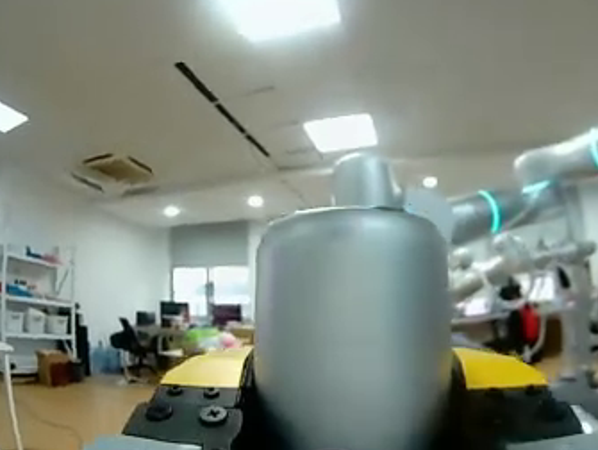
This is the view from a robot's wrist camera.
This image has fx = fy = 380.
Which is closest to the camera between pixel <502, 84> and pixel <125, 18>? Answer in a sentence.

That would be pixel <125, 18>.

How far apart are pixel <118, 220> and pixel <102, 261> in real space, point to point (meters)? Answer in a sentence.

My estimate is 0.70 m.

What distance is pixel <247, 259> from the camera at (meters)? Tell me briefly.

Maybe 5.54 m.

